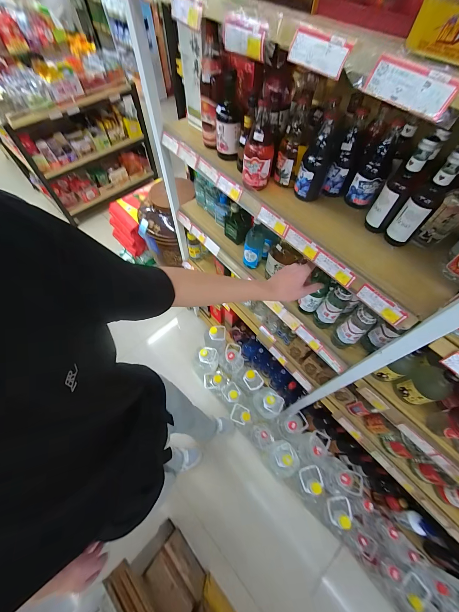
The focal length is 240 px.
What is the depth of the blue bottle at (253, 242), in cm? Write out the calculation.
Opposite edges: (258, 221), (250, 269)
True span: about 16.0 cm
Span in pixels = sqrt((258 - 250)^2 + (269 - 221)^2) = 49 px
Distance = focal length * true span / span in pixels = 240 * 16.0 / 49 = 78.4 cm
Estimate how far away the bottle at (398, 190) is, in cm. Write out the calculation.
Opposite edges: (435, 135), (368, 230)
True span: about 23.0 cm
Span in pixels = sqrt((435 - 368)^2 + (230 - 135)^2) = 116 px
Distance = focal length * true span / span in pixels = 240 * 23.0 / 116 = 47.6 cm
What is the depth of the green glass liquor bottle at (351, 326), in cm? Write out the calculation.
Opposite edges: (370, 310), (335, 345)
True span: about 13.5 cm
Span in pixels = sqrt((370 - 335)^2 + (345 - 310)^2) = 49 px
Distance = focal length * true span / span in pixels = 240 * 13.5 / 49 = 66.1 cm
